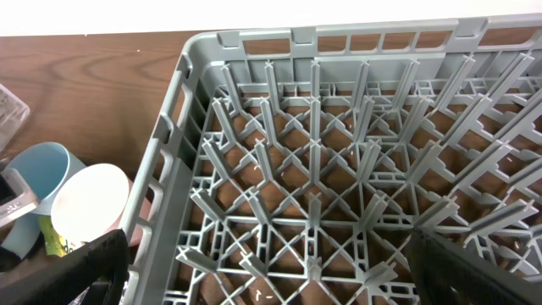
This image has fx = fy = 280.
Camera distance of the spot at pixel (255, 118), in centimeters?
Around 36.5 cm.
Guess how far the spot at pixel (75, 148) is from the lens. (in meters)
Maybe 0.412 m.
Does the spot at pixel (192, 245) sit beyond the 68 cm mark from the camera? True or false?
False.
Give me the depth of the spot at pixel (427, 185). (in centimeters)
The spot at pixel (427, 185) sits about 30.6 cm away.
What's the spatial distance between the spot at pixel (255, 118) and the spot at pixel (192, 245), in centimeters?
Roughly 17.3 cm.
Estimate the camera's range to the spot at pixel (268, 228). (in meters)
Its depth is about 0.298 m.
